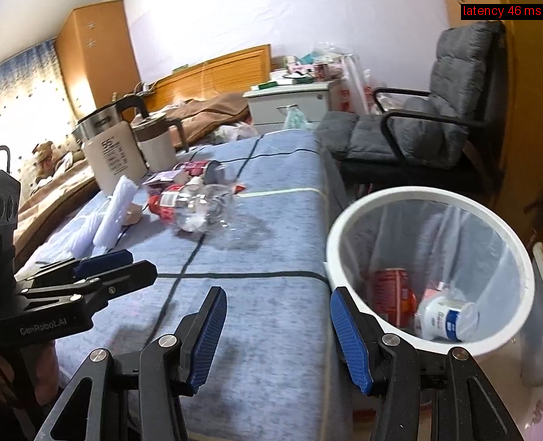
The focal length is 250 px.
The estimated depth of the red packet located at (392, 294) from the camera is 29 cm.
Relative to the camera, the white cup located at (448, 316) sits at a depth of 22 cm.
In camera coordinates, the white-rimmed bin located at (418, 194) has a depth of 29 cm.
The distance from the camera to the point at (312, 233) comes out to 27 cm.
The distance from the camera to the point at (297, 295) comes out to 20 cm.
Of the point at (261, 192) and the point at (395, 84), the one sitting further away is the point at (395, 84).
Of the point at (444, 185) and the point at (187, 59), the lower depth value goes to the point at (444, 185).
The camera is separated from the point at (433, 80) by 61 cm.
